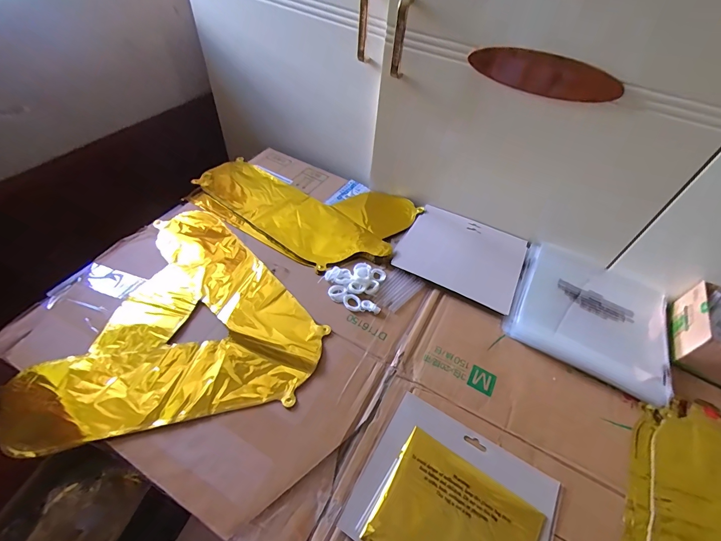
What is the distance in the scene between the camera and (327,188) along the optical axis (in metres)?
0.72

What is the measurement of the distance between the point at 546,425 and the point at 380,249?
0.34 metres

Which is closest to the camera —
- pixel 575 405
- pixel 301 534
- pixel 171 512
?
pixel 301 534

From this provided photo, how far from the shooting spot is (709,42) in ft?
2.92

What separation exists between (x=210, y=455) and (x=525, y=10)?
1.42 m

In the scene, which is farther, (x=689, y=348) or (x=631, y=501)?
(x=689, y=348)

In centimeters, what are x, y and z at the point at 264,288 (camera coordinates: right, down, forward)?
(-14.7, 2.8, 53.7)

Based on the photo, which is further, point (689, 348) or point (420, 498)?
point (689, 348)

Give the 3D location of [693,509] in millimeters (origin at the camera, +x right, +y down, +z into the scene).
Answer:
(365, 262, 385)

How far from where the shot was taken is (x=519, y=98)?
59.1 centimetres

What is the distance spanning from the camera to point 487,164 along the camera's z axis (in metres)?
0.65

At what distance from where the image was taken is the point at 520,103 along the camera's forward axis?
0.60 meters

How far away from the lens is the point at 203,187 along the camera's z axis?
0.70 meters

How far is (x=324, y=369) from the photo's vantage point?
0.46 meters

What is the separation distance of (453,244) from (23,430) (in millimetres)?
653

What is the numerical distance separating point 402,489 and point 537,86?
535 mm

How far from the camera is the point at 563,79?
0.47 metres

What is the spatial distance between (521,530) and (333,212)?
1.731 feet

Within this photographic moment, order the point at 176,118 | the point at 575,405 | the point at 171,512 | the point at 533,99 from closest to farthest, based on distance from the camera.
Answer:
the point at 575,405, the point at 533,99, the point at 171,512, the point at 176,118

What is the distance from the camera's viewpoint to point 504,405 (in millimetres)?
453

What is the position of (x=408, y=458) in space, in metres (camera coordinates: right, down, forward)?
(0.054, 0.214, 0.399)

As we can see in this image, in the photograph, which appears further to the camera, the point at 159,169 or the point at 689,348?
the point at 159,169

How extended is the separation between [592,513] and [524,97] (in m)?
0.59
